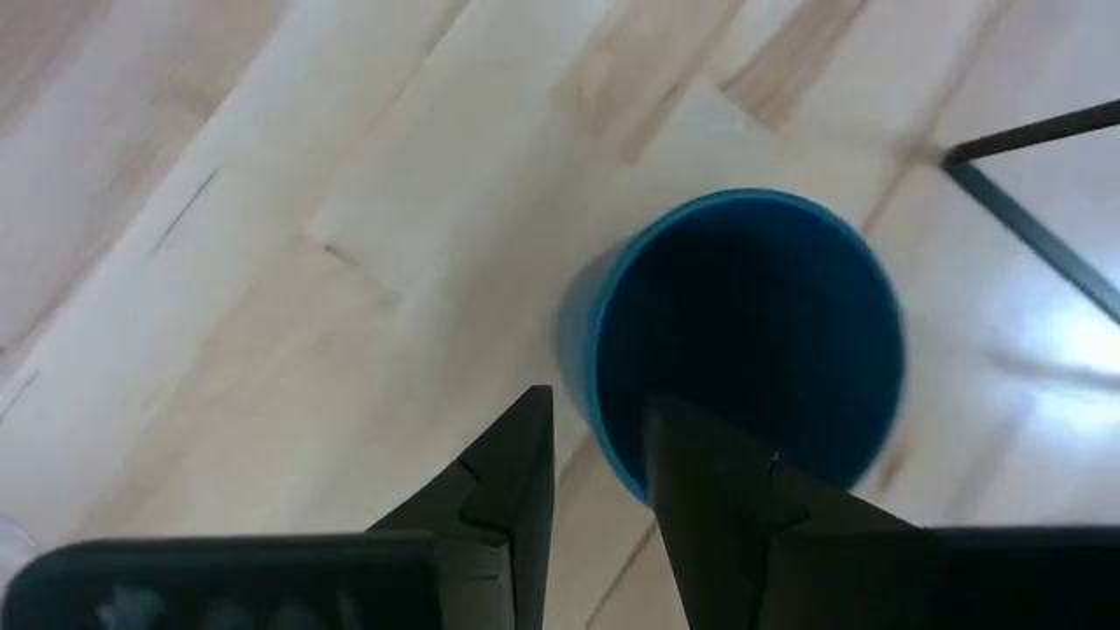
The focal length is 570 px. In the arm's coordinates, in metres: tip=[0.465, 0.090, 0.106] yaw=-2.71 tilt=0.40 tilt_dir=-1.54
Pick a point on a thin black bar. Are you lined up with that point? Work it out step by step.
Thin black bar: at (1036, 135)
Where the gripper would land: (539, 364)
Gap right in the picture: about 0.187 m
Gap up in the picture: about 0.089 m
Picture right, in the arm's axes = (cos(yaw), sin(yaw)) = (cos(-2.71), sin(-2.71)) = (-0.908, -0.418)
Picture up, in the arm's axes = (-sin(yaw), cos(yaw)) = (0.418, -0.908)
Move = gap right * picture right + gap up * picture up = 0.187 * (-0.908, -0.418) + 0.089 * (0.418, -0.908) = (-0.133, -0.159) m
Target = tip + move = (0.465, 0.090) + (-0.133, -0.159) = (0.332, -0.069) m
Length of the move = sqrt((-0.133)^2 + (-0.159)^2) = 0.207 m
Lined up (within 0.02 m)? 0.207 >= 0.02, so no
